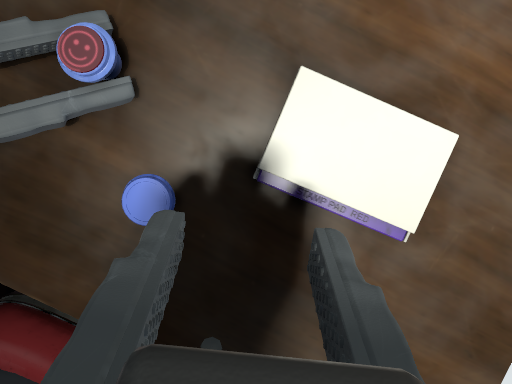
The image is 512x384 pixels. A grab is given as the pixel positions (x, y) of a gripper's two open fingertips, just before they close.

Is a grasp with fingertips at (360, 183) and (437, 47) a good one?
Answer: No

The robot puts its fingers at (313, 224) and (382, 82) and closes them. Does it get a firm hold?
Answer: Yes

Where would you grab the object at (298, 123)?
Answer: [[320, 229], [385, 82]]

